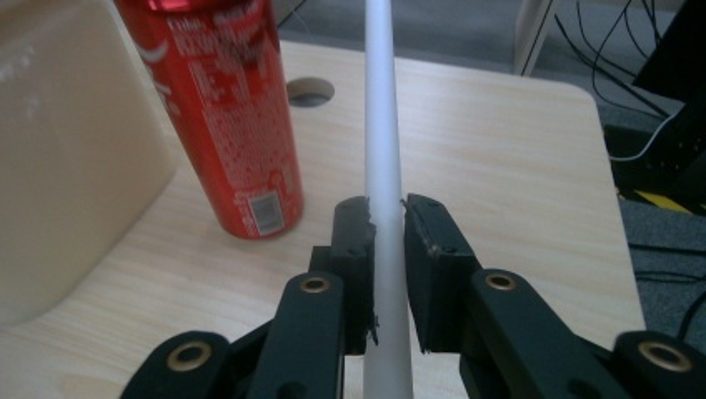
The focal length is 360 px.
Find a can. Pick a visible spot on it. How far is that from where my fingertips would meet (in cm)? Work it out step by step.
Where the fingertips would meet: at (381, 220), depth: about 11.2 cm
Can: at (207, 40), depth: about 12.7 cm
Forward = object depth - fingertip depth = 12.7 - 11.2 = 1.5 cm
Right of the fingertips: about -6.0 cm
Down from the fingertips: about -6.3 cm
Total distance = sqrt(forward^2 + right^2 + down^2) = sqrt(1.5^2 + (-6.0)^2 + (-6.3)^2) = 8.8 cm
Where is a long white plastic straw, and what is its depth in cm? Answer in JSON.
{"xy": [388, 359], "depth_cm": 8.0}
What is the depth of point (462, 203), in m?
0.24
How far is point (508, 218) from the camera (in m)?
0.24
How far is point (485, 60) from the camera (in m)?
1.61
